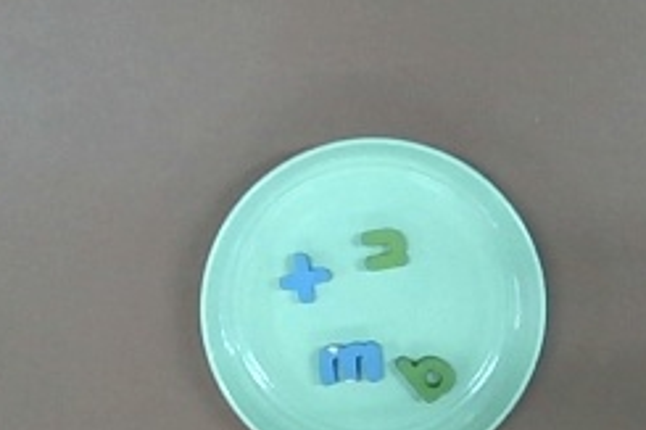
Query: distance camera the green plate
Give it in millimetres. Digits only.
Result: 612
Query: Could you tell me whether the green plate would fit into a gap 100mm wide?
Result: no
